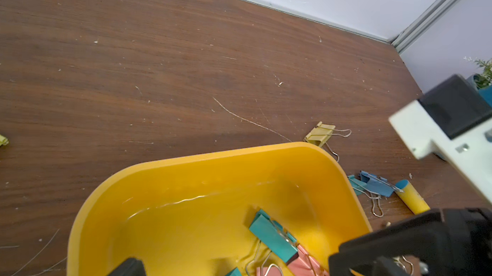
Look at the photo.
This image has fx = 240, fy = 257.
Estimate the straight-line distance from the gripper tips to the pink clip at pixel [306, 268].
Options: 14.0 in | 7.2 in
7.2 in
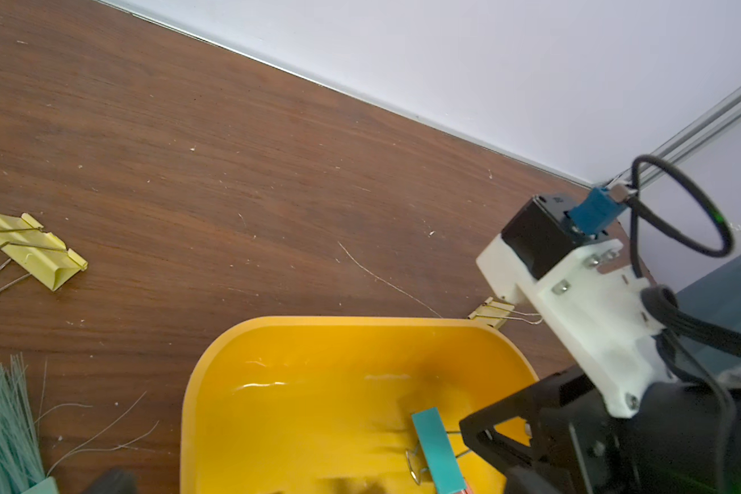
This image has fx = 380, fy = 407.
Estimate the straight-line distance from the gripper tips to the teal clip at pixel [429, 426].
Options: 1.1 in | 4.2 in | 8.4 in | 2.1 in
8.4 in
